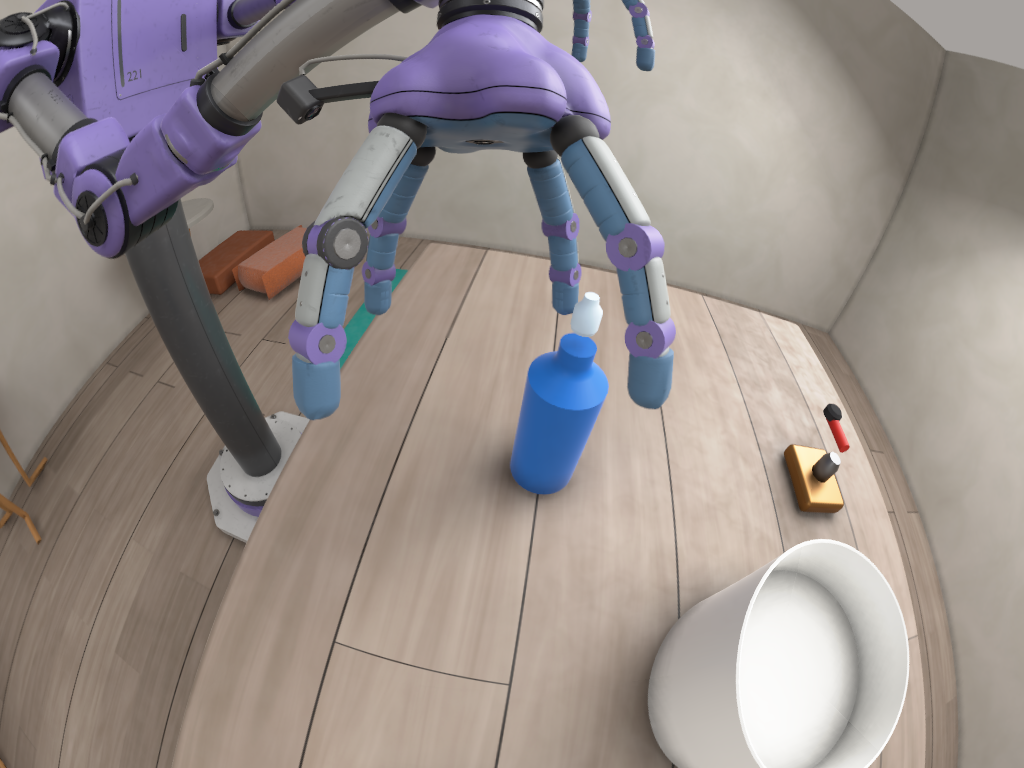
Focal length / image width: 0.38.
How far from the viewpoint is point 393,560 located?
315 mm

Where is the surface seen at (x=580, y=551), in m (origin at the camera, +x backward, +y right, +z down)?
(-0.342, 0.065, 0.158)

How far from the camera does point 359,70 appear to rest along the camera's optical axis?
5.388 feet

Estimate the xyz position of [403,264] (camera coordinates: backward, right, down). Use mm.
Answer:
(-2178, -644, -709)

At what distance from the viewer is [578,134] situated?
0.15 m

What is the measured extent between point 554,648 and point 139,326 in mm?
2701

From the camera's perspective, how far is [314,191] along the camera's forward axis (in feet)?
7.34

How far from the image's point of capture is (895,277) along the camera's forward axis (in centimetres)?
161.8

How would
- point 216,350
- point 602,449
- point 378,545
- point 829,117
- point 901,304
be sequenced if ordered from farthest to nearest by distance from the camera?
1. point 901,304
2. point 829,117
3. point 216,350
4. point 602,449
5. point 378,545

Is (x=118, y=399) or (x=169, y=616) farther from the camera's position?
(x=118, y=399)

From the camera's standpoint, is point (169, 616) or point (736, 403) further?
point (169, 616)

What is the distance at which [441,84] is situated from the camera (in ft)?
0.42

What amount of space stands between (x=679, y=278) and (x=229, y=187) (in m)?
3.29

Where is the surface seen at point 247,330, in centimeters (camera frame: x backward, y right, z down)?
(-164.2, -133.5, -27.0)

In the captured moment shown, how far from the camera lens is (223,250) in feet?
6.39

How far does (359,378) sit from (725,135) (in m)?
2.30

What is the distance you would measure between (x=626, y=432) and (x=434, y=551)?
259 millimetres

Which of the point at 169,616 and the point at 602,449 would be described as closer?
the point at 602,449

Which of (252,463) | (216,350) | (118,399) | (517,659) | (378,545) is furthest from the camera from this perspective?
(118,399)

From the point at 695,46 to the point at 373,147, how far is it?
2293mm

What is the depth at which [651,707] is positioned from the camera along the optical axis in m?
0.23

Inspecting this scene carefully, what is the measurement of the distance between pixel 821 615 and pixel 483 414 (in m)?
0.42

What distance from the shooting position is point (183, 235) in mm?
528
